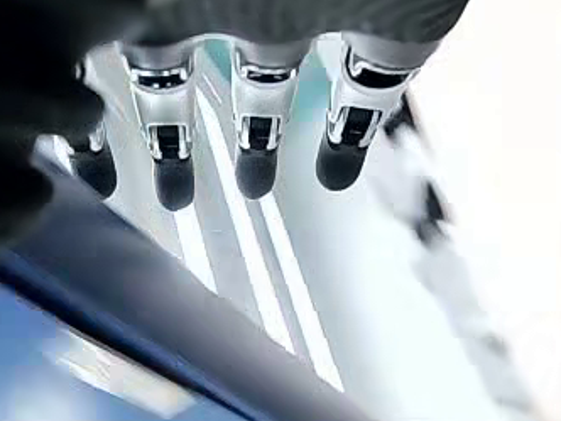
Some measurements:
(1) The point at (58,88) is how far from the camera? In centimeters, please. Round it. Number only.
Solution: 5
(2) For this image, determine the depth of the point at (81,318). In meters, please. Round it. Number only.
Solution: 0.16
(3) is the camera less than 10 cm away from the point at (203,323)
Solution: No
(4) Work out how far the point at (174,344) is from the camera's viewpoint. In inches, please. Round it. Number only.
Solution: 8
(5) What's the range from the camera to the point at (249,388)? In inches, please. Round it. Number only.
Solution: 10
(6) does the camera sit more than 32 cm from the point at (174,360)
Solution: No
